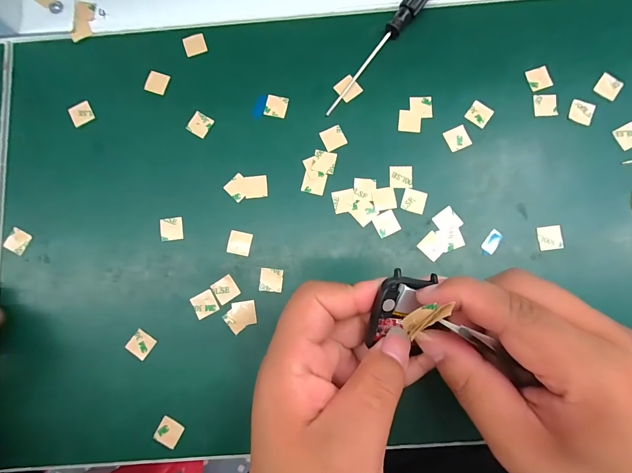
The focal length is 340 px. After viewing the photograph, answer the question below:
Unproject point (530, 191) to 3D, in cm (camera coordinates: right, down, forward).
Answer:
(14.5, -3.0, 22.8)

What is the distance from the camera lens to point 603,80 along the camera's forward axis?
0.23 metres

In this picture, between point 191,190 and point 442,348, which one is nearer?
point 442,348

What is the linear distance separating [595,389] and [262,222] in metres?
0.19

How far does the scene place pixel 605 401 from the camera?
12.0 cm

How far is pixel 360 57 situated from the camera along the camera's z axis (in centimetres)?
24.1

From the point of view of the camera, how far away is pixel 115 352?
0.729 feet

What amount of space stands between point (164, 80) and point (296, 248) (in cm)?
15.7

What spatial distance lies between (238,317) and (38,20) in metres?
0.27

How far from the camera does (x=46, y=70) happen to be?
0.25 metres

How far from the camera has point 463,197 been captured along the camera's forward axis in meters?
0.23

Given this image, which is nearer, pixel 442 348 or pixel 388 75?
pixel 442 348

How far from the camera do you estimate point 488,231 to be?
22.5cm

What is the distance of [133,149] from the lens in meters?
0.24

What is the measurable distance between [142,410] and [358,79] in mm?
266

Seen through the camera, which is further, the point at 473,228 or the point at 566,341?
the point at 473,228

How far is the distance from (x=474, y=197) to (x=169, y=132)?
217 millimetres

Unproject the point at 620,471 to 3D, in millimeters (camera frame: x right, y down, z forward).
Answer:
(112, 87, 124)

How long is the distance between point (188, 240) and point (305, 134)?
109 millimetres

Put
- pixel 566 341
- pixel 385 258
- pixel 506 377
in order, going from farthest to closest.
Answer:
1. pixel 385 258
2. pixel 506 377
3. pixel 566 341

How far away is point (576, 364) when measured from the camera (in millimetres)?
127

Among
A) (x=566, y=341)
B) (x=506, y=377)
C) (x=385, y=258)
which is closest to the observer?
(x=566, y=341)

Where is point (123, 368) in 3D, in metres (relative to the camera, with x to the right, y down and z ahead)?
(-0.126, 0.086, 0.221)
